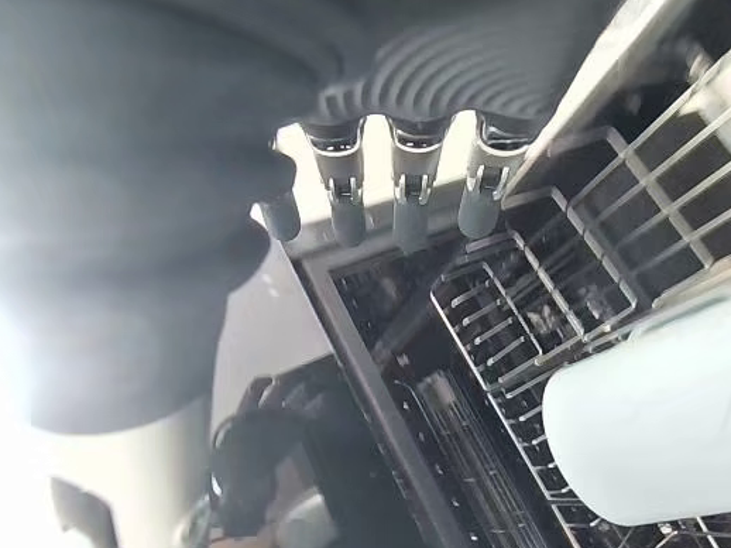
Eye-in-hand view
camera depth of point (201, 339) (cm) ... 6.6
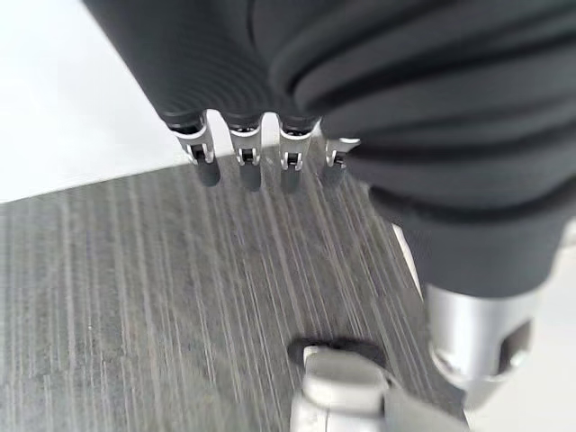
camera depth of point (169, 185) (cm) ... 70.4
